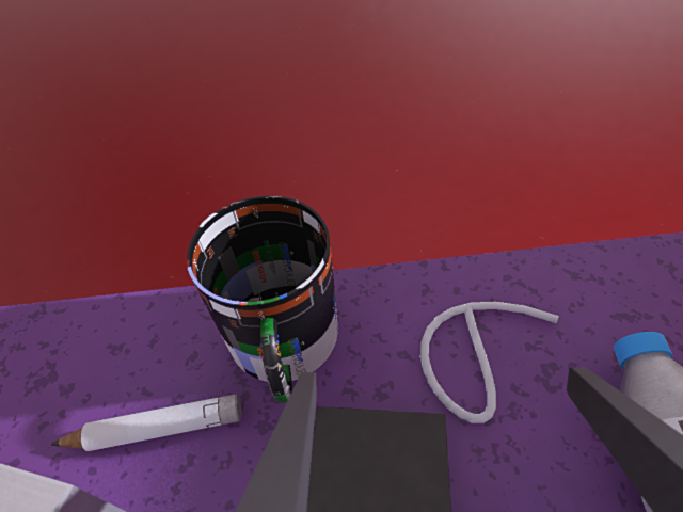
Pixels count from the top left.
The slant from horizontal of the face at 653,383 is 45 deg.
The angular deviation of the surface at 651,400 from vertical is 46 deg.
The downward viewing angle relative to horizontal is 51 deg.
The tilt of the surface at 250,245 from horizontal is 90 deg.
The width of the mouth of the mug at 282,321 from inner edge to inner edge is 8.3 cm.
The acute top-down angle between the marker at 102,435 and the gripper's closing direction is 10 deg.
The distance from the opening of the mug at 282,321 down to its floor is 9.9 cm.
